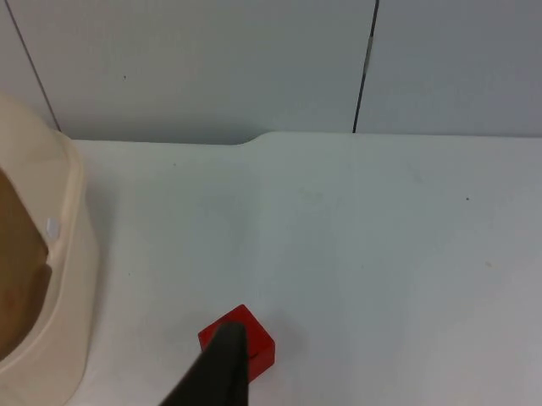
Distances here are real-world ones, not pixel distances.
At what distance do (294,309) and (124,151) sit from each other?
31.2 centimetres

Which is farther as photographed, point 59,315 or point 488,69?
point 488,69

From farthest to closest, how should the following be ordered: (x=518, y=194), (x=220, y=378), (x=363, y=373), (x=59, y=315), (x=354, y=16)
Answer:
(x=518, y=194) > (x=354, y=16) > (x=363, y=373) > (x=59, y=315) > (x=220, y=378)

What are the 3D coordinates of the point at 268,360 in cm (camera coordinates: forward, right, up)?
(46.2, -0.2, -12.8)

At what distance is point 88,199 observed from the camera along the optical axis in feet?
2.010

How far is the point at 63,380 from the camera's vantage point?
0.432 metres

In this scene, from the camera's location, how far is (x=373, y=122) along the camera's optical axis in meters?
0.659

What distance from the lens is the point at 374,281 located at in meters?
0.536

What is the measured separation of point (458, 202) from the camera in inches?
23.73

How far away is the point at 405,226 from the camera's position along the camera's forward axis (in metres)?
0.582

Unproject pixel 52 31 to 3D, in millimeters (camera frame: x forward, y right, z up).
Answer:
(571, -239, 204)

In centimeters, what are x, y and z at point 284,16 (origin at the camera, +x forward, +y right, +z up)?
(54.2, 1.5, 21.1)

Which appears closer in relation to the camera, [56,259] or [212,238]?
[56,259]

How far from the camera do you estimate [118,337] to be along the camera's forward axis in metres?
0.500

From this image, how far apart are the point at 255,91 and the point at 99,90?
0.627 ft

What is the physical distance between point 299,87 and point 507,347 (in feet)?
1.180

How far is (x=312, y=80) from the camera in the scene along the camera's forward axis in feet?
1.999

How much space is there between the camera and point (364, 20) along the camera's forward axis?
21.32 inches

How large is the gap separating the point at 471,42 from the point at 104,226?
44.9cm

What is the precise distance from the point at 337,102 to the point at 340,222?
0.156 metres

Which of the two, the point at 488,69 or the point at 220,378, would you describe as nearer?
the point at 220,378

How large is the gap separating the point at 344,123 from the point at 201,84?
187 millimetres

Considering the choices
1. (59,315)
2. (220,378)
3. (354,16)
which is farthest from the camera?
(354,16)
